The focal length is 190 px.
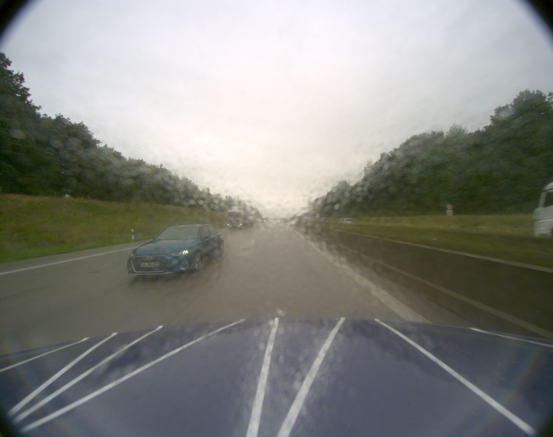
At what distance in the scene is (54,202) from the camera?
812 inches

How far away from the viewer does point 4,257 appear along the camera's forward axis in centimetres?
904

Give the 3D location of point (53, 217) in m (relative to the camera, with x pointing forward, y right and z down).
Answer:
(17.15, -19.82, -0.25)

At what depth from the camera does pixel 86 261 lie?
899cm

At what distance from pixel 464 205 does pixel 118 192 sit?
75.3 metres

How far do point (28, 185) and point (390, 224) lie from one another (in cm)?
5941

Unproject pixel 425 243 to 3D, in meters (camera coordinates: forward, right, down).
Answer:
(5.56, 4.23, 0.65)

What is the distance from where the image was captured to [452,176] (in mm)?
42751

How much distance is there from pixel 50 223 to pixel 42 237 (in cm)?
387

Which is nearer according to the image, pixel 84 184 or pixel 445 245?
pixel 445 245

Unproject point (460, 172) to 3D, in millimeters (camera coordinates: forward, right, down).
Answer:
(41218, 38867, -10135)

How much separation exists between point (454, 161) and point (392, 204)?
78.1 feet

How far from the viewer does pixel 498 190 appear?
34270mm

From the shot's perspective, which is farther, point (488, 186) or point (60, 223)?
point (488, 186)

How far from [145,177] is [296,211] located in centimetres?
5004

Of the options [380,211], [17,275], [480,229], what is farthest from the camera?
[380,211]

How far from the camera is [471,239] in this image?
5493 millimetres

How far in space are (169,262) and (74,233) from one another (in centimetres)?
1638

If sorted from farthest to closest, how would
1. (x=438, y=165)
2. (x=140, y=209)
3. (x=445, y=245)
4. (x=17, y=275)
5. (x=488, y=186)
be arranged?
(x=438, y=165), (x=488, y=186), (x=140, y=209), (x=17, y=275), (x=445, y=245)

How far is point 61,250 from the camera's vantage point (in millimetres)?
11226

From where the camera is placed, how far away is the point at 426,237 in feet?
21.1

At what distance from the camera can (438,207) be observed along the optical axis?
162ft

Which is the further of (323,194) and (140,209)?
(140,209)
